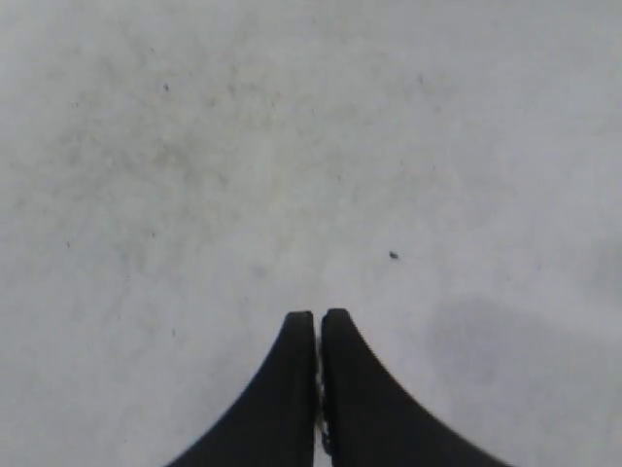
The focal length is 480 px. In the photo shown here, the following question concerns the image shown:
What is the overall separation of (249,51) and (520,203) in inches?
6.45

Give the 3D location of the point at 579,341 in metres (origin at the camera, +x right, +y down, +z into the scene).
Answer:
(0.089, 0.043, 0.162)

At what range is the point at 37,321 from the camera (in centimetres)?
22.3

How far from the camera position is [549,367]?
0.529ft

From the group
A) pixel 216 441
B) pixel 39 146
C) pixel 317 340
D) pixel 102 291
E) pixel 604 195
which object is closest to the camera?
pixel 216 441

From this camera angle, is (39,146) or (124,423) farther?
(39,146)

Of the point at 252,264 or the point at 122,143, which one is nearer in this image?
the point at 252,264

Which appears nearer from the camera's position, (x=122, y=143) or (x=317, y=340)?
(x=317, y=340)

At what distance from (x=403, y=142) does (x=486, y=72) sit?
51 mm

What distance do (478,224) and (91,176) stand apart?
7.66 inches

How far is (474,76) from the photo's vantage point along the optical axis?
220 millimetres

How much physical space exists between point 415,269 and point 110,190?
159 millimetres

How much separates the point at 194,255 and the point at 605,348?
0.163 meters

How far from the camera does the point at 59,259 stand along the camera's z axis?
9.26 inches

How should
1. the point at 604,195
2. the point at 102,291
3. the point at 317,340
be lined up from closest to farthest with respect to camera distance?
the point at 317,340
the point at 604,195
the point at 102,291

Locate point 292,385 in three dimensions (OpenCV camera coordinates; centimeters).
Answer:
(-0.4, 3.2, 8.8)

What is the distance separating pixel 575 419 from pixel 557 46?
156 mm

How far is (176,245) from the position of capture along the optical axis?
0.728 ft

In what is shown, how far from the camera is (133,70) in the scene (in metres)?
0.281

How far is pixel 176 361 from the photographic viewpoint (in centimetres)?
19.7

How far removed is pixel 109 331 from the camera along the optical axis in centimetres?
21.1

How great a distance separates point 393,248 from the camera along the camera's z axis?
194mm

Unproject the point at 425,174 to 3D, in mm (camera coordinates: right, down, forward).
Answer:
(47, -16, 205)
